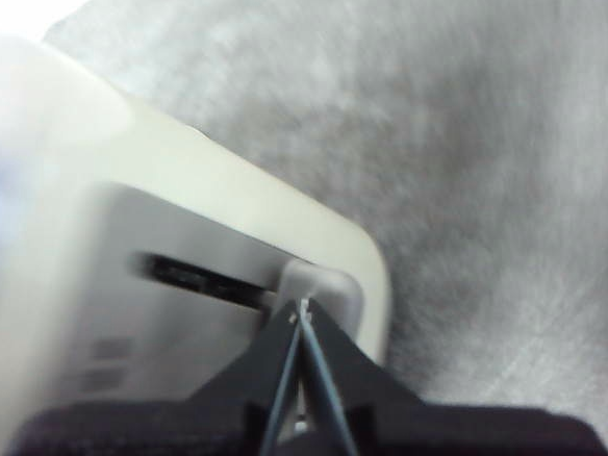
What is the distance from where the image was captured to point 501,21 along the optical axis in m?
0.23

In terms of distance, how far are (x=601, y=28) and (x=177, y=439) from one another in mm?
229

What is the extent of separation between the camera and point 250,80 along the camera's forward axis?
0.37 meters

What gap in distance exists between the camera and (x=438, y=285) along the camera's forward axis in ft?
0.69

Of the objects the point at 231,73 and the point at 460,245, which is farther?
the point at 231,73

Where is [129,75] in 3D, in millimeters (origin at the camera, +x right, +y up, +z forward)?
(-200, 175, 537)

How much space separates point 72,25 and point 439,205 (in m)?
0.79

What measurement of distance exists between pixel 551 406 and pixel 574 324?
0.03m

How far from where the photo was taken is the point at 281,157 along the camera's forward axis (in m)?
0.31

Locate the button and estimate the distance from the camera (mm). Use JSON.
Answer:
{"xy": [313, 285], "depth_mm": 163}

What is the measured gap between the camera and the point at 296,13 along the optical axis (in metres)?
0.35

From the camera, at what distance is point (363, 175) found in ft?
0.85

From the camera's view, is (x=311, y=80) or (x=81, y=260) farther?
(x=311, y=80)

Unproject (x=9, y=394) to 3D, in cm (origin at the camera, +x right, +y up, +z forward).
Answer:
(-6.7, -3.8, 10.8)

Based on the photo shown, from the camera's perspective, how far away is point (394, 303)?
225 mm

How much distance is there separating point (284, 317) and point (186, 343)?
3.9 cm

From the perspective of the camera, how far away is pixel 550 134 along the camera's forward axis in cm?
19.8
